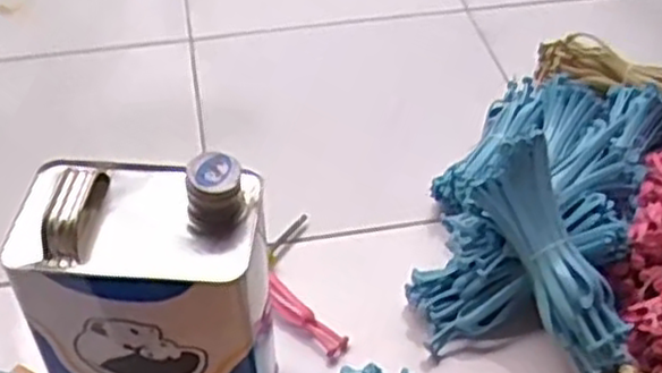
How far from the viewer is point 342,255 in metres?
0.85

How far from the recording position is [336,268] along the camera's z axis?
0.84 meters

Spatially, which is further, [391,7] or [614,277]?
[391,7]

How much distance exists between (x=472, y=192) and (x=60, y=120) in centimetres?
86.9

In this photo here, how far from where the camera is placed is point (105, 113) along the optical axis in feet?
4.49

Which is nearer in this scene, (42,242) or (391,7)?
(42,242)

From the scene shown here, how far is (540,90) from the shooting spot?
943 mm

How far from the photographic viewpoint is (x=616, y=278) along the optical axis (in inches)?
30.27

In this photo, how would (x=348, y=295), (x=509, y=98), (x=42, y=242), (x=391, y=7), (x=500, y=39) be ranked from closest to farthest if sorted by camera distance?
1. (x=42, y=242)
2. (x=348, y=295)
3. (x=509, y=98)
4. (x=500, y=39)
5. (x=391, y=7)

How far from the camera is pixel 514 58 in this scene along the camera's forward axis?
122.0 cm

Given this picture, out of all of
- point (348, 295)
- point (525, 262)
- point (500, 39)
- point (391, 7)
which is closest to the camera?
point (525, 262)

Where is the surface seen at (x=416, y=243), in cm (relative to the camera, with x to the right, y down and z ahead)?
(8.9, 5.9, 86.8)

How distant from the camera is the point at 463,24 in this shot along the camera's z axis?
1145 mm

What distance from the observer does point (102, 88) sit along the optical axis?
1.32 metres

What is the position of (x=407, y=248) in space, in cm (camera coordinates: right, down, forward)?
(7.9, 6.4, 86.3)

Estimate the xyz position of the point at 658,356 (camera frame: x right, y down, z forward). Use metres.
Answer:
(0.280, 0.145, 0.718)

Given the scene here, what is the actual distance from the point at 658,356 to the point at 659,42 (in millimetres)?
689

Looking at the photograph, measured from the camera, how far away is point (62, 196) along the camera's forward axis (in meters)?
0.57

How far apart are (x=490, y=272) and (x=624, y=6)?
0.60 meters

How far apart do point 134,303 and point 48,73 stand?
861 mm

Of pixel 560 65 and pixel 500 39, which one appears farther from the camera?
pixel 500 39

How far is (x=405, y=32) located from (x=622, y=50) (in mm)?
368

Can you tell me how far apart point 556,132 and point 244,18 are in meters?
0.88
